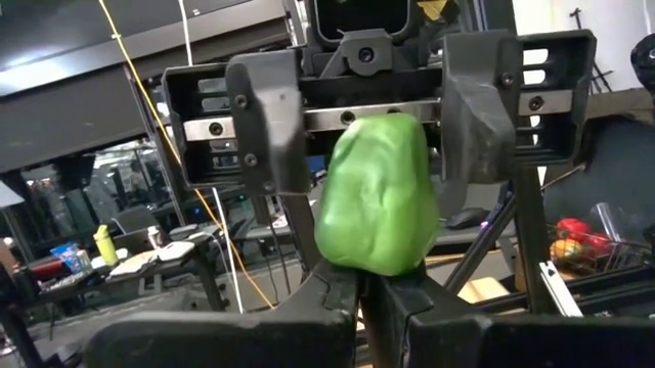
(1) Camera distance of the small green pepper at pixel <376, 194>?
Solution: Approximately 8.2 centimeters.
(2) What depth would a depth sensor at the camera report for the surface at <51, 271>?
Solution: Approximately 217.4 centimeters.
(3) What's the camera depth reading for the surface at <19, 221>?
Solution: Approximately 259.2 centimeters.
(4) I'd like to know which is nearer the camera: the surface at <471, 270> or the surface at <517, 65>.
Solution: The surface at <517, 65>.
(5) Which is more close to camera, the surface at <636, 16> or the surface at <403, 282>?
Solution: The surface at <403, 282>.
(6) Checking: how far is the small green pepper at pixel <376, 194> from the surface at <173, 81>?
Solution: Approximately 12.0 centimeters.
